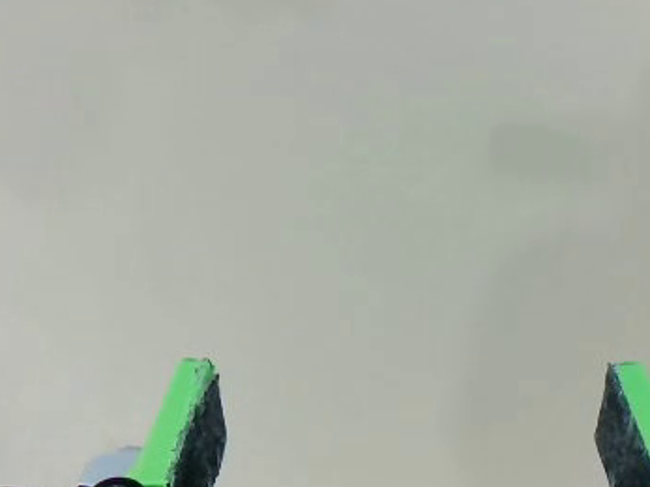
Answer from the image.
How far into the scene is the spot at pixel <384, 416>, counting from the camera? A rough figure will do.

That's 15 inches.

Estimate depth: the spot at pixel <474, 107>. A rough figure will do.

Looks like 14 inches.

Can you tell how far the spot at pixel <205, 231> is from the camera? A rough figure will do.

15 inches.

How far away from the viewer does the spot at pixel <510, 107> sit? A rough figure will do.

It's 14 inches away.

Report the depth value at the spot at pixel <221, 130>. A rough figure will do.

It's about 15 inches away.

